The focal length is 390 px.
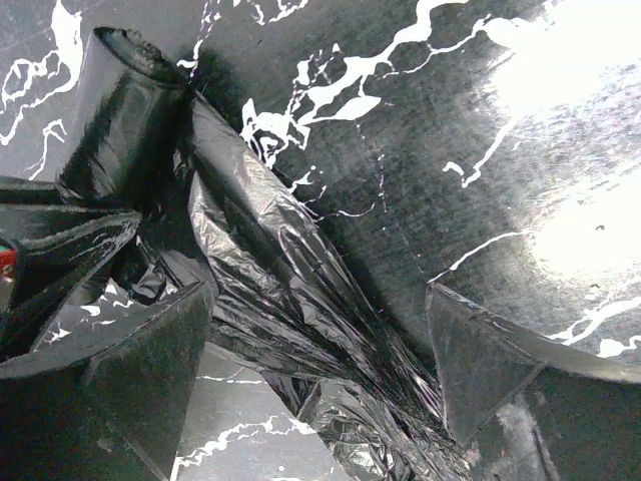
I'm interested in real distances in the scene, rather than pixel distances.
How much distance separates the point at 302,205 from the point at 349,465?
133 mm

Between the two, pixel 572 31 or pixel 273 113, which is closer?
pixel 572 31

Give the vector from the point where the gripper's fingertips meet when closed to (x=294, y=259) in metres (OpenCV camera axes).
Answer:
(-0.009, -0.013, 0.006)

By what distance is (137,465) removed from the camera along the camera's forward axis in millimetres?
91

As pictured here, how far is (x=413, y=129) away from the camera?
13.6 cm

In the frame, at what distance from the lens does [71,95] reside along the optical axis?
0.563ft

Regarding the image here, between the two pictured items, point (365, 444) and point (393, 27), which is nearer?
point (393, 27)

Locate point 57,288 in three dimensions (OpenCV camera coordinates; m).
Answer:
(-0.099, 0.016, 0.145)

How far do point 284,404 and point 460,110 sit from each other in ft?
0.502

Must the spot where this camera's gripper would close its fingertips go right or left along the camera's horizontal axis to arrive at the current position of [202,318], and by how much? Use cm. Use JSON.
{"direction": "left", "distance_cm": 4.1}

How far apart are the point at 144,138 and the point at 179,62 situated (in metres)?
0.036

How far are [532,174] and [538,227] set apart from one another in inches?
0.74

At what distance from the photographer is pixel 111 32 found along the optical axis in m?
0.124

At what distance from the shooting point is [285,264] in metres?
0.156

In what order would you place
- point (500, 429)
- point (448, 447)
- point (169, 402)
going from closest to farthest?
1. point (500, 429)
2. point (169, 402)
3. point (448, 447)

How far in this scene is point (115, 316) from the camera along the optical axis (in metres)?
0.209

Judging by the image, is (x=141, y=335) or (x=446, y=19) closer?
(x=141, y=335)

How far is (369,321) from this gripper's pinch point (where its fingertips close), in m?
0.026

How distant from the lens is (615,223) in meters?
0.127

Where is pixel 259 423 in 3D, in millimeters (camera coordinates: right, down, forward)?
(-32, 94, 203)

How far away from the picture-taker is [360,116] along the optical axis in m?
0.139

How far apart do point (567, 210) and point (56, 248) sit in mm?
170

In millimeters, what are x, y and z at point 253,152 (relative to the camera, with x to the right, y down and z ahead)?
(-27, -36, 153)

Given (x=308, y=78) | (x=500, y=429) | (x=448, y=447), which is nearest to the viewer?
(x=500, y=429)

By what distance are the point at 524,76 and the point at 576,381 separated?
3.85 inches

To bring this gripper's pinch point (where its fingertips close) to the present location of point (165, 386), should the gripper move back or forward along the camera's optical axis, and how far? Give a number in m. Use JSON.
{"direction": "back", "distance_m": 0.043}

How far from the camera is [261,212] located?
0.152 metres
